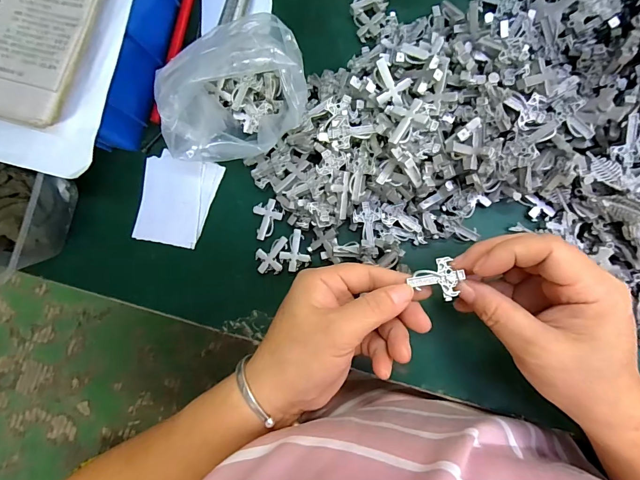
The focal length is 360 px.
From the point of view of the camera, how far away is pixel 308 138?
0.907 ft

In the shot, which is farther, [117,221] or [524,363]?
[117,221]

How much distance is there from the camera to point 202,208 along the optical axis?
31.1 cm

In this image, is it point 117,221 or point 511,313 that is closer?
point 511,313

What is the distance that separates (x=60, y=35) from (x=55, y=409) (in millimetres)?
1274

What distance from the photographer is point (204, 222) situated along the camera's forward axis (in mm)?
312

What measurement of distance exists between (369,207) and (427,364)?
0.131 meters

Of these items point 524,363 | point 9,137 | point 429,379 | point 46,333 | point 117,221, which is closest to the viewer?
point 524,363

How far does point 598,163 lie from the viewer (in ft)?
0.832

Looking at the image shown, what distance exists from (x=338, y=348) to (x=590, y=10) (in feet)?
0.974

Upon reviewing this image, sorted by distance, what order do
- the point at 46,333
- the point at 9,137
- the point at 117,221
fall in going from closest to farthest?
the point at 9,137
the point at 117,221
the point at 46,333

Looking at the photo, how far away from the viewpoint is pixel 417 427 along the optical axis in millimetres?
220

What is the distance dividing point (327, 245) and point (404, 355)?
106 mm

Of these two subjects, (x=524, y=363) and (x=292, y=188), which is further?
(x=292, y=188)

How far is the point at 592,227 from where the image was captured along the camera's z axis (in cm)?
26.3

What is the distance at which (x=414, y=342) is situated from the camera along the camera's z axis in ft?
0.939

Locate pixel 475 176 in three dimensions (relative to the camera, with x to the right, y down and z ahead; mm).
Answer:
(106, -43, 247)

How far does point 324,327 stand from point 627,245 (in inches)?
8.84

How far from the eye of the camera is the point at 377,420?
0.740ft

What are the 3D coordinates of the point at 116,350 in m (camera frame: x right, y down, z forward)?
(-0.600, 0.326, 1.078)

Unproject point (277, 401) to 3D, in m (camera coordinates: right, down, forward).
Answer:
(-0.025, 0.094, 0.212)

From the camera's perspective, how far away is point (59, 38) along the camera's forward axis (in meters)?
0.221

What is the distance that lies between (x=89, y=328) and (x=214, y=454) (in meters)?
1.092
